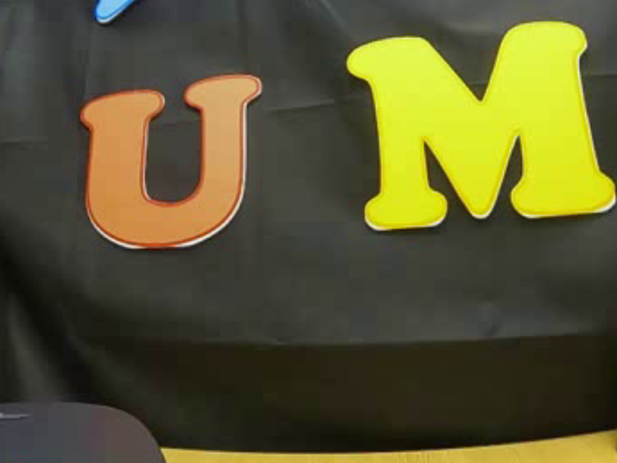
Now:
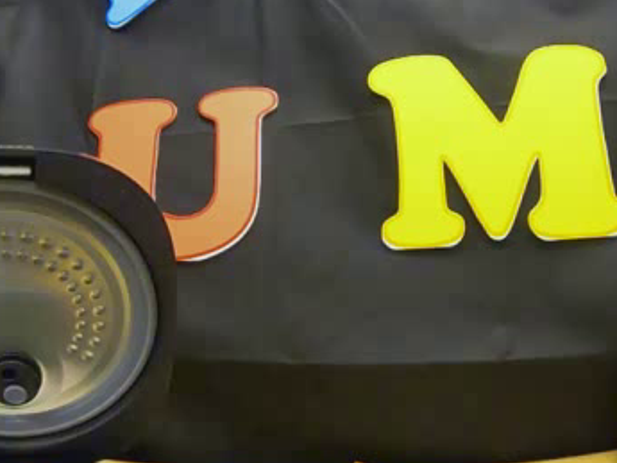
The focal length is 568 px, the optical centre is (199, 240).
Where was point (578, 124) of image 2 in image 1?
[559, 100]
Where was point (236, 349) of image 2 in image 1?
[228, 332]
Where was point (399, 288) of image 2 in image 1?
[384, 269]
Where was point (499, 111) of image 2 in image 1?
[479, 90]
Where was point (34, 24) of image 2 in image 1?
[27, 21]
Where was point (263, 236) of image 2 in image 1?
[249, 221]
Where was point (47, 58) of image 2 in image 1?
[40, 54]
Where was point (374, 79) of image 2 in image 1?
[354, 63]
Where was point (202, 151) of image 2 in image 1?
[189, 139]
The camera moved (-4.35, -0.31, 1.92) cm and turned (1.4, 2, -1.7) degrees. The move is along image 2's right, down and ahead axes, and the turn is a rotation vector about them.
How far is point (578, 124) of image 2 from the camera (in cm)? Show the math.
Match in image 1: (559, 100)
Lens distortion: too large to triangulate
Estimated depth: about 57.4 cm
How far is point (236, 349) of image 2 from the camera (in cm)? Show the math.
Match in image 1: (228, 332)
Lens distortion: too large to triangulate
Estimated depth: about 76.1 cm
